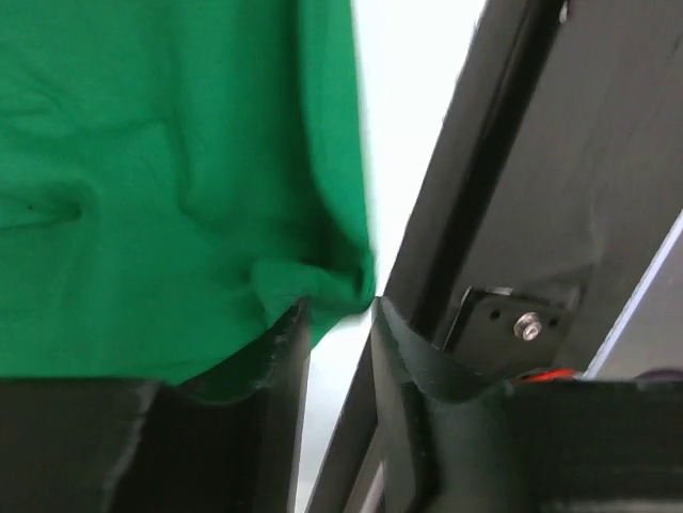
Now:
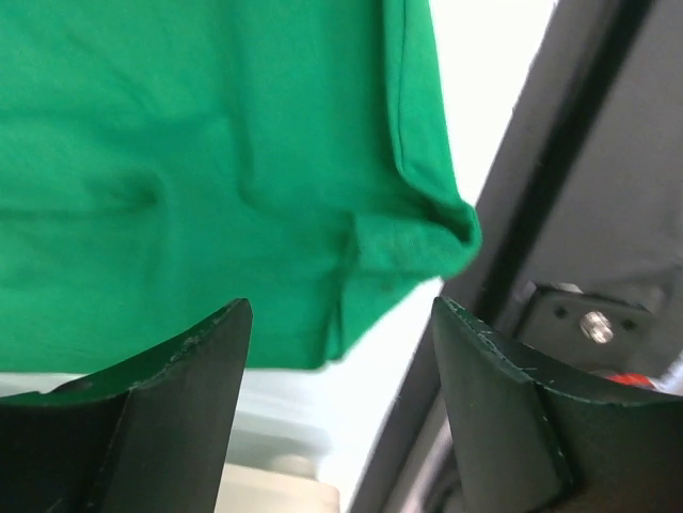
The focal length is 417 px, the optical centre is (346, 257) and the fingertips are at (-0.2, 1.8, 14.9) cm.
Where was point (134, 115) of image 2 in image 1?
[56, 120]
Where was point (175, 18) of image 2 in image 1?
[102, 17]
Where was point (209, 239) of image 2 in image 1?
[140, 255]
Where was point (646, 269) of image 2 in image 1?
[564, 271]
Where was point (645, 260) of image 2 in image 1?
[562, 263]
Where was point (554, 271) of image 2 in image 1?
[486, 277]
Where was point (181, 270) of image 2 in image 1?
[107, 290]
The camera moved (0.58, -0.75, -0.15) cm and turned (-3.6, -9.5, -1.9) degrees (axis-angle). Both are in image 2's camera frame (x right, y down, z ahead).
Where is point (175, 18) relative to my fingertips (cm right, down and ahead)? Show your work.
In image 1: (102, 17)
Lens distortion: small
Corrected for the turn = (102, 17) rotated by (3.6, 9.5, 1.9) degrees = (188, -5)
Parallax in y = -5 - 18 = -23 px
Pixels from centre = -5 - 257 = -262 px
Depth = (focal length * move down - pixels from centre * move ahead) / parallax = (417 * (-0.75) - (-262) * (-0.15)) / (-23) = (-312.75 - 39.3) / (-23) = -352.05 / (-23) = 15.3 cm
Right of the camera ~ -6.4 cm
Down from the camera ~ -8.9 cm
Offset = (right, down, depth) - fingertips = (-6.4, -8.9, 15.3) - (-0.2, 1.8, 14.9) = (-6.2, -10.7, 0.4) cm
Is that point where the fingertips would close? no
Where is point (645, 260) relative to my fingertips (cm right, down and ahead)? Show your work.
In image 1: (562, 263)
Lens distortion: small
Corrected for the turn = (562, 263) rotated by (3.6, 9.5, 1.9) degrees = (659, 245)
Parallax in y = 245 - 260 = -15 px
Pixels from centre = 245 - 257 = -12 px
Depth = (focal length * move down - pixels from centre * move ahead) / parallax = (417 * (-0.75) - (-12) * (-0.15)) / (-15) = (-312.75 - 1.8) / (-15) = -314.55 / (-15) = 21.0 cm
Right of the camera ~ 15.3 cm
Down from the camera ~ 0.1 cm
Offset = (right, down, depth) - fingertips = (15.3, 0.1, 21.0) - (-0.2, 1.8, 14.9) = (15.5, -1.7, 6.1) cm
Is that point where the fingertips would close? no
